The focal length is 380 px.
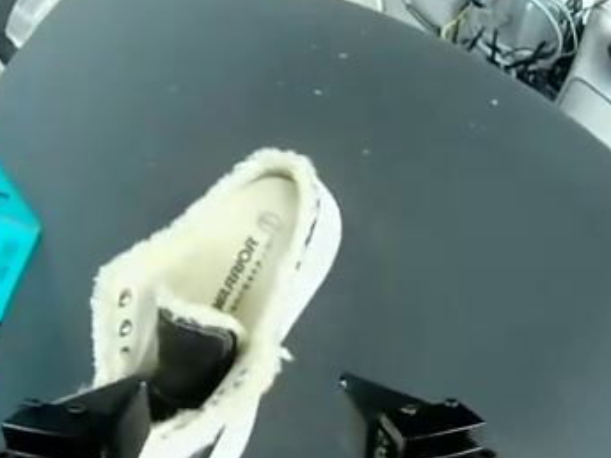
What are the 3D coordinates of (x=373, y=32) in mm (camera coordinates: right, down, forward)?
(64, -165, 286)

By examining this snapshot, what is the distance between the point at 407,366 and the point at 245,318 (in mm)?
105

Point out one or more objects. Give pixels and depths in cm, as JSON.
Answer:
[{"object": "shoe", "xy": [226, 288], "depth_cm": 23.3}]

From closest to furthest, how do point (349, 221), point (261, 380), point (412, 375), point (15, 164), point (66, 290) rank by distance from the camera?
point (261, 380) → point (412, 375) → point (349, 221) → point (66, 290) → point (15, 164)

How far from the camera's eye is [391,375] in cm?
21.8

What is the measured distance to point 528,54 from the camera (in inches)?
32.91

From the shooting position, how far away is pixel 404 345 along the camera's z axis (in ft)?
0.727

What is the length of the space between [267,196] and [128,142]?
172 millimetres

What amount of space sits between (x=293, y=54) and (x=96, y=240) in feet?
0.783

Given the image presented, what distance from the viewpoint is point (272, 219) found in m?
0.234

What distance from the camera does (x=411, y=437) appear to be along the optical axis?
7.4 cm

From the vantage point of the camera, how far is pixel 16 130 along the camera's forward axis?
0.385 m

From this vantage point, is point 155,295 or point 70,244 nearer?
point 155,295

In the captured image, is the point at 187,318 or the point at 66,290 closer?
the point at 187,318

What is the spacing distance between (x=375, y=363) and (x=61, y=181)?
344 mm

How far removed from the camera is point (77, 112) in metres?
0.353

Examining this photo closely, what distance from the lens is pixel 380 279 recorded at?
236 mm

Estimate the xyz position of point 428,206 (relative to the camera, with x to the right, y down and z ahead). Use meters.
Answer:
(0.082, -0.015, 0.240)
